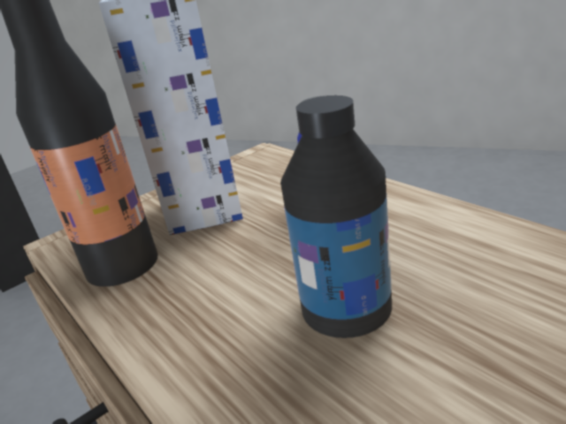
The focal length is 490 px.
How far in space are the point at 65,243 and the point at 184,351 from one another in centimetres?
21.3

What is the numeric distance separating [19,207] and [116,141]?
2.461m

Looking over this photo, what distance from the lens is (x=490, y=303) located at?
0.982 feet

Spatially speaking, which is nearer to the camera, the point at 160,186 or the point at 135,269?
the point at 135,269

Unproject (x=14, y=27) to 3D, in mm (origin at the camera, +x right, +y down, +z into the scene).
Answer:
(-166, -114, 300)

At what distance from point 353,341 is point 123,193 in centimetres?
19.5

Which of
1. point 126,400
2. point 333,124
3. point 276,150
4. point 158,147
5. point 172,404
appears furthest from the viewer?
point 276,150

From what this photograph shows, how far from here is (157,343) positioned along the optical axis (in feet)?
1.025

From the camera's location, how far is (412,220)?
39.7 centimetres

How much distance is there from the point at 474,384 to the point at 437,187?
2729 millimetres

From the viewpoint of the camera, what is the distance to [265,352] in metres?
0.291

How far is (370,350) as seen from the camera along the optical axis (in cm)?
28.0

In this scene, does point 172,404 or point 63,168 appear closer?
point 172,404

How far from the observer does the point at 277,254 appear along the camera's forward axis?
382mm

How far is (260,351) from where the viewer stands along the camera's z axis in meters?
0.293

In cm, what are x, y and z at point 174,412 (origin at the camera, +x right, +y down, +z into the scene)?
(-5.8, 10.9, 26.2)

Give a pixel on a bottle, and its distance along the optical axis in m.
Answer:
(338, 222), 0.253 m

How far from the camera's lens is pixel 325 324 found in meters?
0.291
